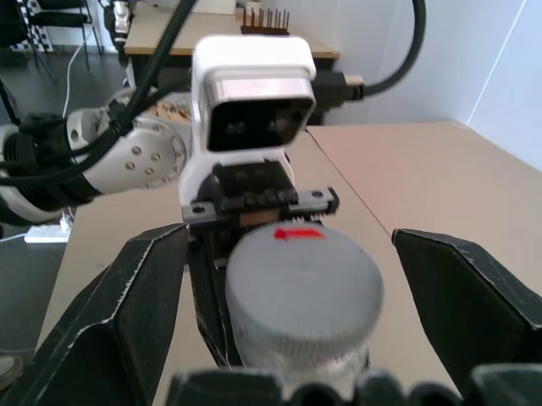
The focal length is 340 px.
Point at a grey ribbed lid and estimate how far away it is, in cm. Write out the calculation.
Location: (306, 296)
Edge pixels: (226, 287), (383, 294)
Apparent size = √((383 - 226)² + (294 - 287)²) = 157 px
Real size ≈ 4.7 cm
Depth = focal length × real size / apparent size = 340 × 4.7 / 157 = 10.2 cm
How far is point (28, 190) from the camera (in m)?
0.224
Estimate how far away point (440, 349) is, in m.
0.078
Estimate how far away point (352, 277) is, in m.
0.104
